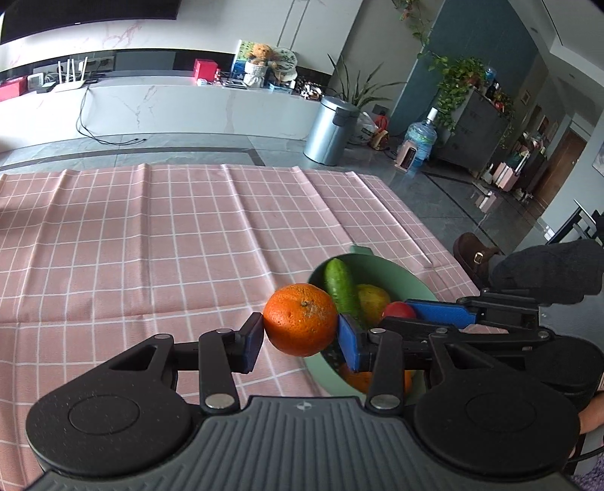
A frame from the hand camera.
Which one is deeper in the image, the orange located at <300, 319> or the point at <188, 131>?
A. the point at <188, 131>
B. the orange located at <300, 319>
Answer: A. the point at <188, 131>
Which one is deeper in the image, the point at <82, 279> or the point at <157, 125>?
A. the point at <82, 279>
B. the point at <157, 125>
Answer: B. the point at <157, 125>
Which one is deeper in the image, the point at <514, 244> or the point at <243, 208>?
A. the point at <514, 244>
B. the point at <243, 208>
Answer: A. the point at <514, 244>
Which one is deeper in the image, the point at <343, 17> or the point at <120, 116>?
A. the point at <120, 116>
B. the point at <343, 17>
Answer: B. the point at <343, 17>
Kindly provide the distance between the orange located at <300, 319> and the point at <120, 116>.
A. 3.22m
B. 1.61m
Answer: B. 1.61m
